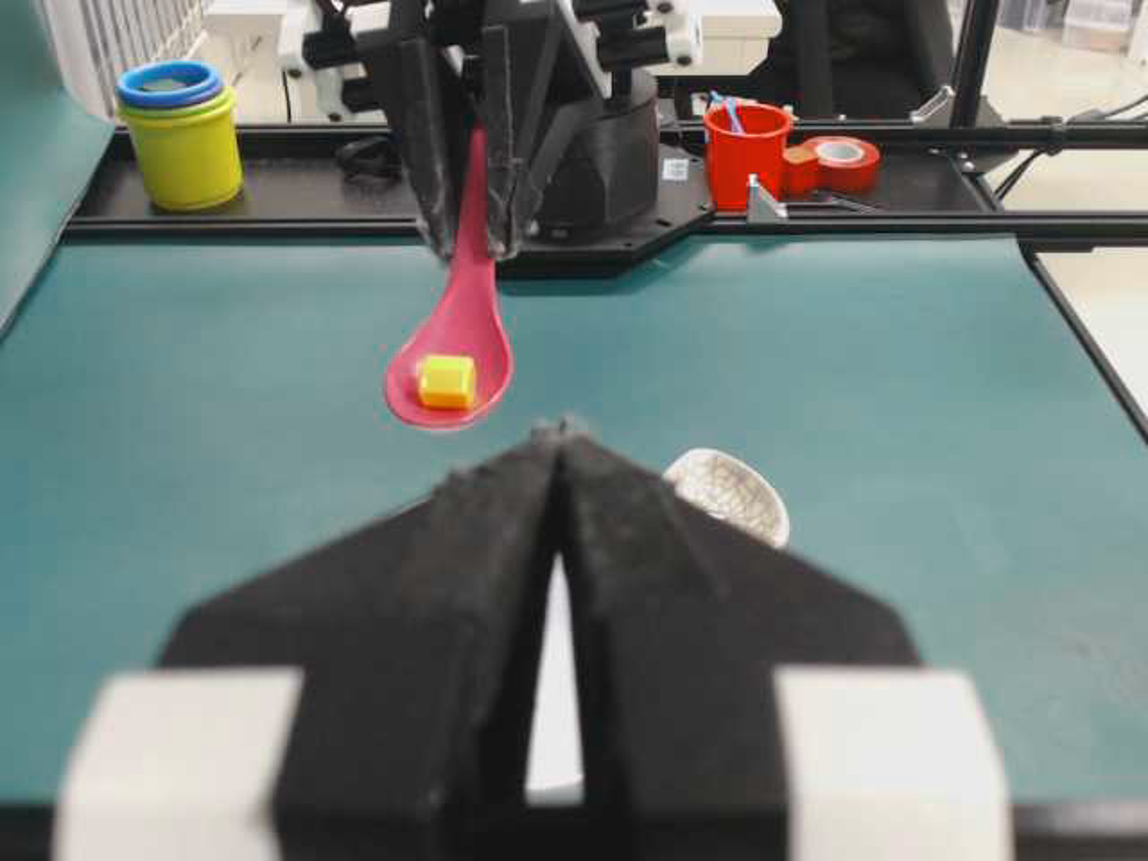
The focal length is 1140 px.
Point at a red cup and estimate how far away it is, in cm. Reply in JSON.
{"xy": [748, 151], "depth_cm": 81.2}
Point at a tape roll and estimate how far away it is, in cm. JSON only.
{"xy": [838, 162], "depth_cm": 86.4}
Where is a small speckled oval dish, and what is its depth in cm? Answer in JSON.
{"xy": [730, 490], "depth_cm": 53.2}
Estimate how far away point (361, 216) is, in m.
0.818
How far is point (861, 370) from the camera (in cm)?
66.5
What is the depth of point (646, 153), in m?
0.770
